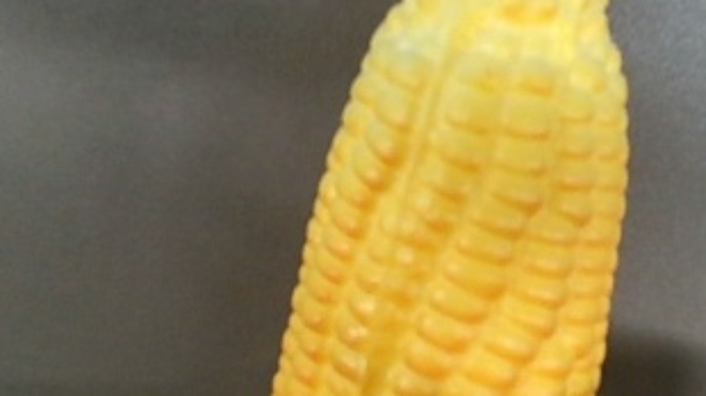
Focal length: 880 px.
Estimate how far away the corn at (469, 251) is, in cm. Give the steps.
Actual size ≈ 4.1 cm
Opposite edges: (310, 223), (610, 276)
Size in pixels = sqrt((610 - 310)^2 + (276 - 223)^2) = 305 px
Distance from the camera = focal length * actual size / size in pixels = 880 * 4.1 / 305 = 11.8 cm
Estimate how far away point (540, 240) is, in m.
0.110
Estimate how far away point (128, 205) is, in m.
0.150
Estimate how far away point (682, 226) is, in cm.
14.6
